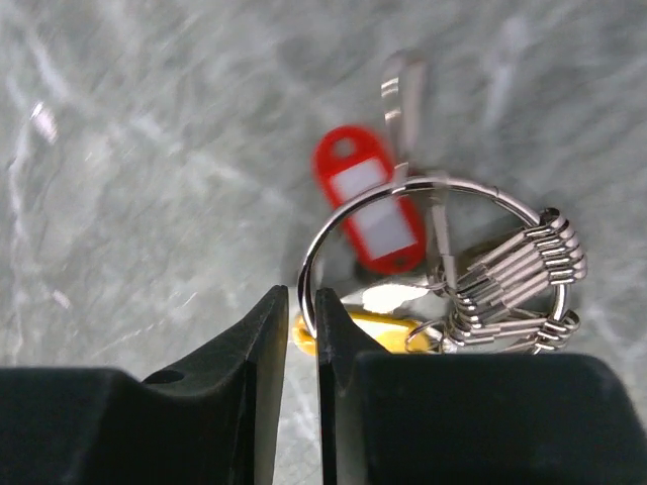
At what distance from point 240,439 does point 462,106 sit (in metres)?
0.097

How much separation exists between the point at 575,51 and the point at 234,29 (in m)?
0.087

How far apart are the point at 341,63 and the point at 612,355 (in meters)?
0.128

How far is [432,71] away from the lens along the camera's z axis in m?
0.114

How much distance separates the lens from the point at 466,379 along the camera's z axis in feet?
0.109

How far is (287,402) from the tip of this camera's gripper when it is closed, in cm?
6.1

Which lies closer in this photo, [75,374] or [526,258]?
[75,374]

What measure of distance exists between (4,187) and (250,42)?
0.355ft

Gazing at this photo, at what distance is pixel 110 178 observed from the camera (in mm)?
147

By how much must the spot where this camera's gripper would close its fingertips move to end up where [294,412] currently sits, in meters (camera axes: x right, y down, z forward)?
(-0.005, 0.054, 0.037)

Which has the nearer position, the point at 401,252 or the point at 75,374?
the point at 75,374

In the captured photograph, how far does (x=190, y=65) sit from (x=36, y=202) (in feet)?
0.270

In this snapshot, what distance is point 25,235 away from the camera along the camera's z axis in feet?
0.544

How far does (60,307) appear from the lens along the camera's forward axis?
181 millimetres

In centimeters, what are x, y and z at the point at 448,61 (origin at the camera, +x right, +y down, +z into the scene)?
(3.2, -4.6, 11.2)

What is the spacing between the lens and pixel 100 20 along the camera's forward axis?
0.400 ft

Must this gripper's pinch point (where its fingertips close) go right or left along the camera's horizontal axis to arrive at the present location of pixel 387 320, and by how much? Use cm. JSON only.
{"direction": "right", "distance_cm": 2.9}

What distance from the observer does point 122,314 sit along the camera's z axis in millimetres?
177

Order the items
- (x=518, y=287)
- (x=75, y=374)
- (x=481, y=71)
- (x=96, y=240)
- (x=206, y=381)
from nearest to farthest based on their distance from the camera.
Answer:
(x=75, y=374), (x=206, y=381), (x=481, y=71), (x=518, y=287), (x=96, y=240)

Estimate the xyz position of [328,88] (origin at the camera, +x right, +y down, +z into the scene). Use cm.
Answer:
(0.1, -4.2, 12.0)

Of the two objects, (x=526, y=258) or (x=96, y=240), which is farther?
(x=96, y=240)

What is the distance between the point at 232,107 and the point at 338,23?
0.038 metres

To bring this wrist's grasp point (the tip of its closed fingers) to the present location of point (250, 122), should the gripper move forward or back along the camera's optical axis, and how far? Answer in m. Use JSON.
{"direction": "back", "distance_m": 0.020}

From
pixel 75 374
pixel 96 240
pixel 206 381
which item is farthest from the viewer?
pixel 96 240

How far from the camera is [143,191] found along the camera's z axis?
14.7 cm

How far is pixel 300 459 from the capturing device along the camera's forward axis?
201mm

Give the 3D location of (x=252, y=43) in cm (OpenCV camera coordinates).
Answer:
(-1.9, -5.4, 11.8)
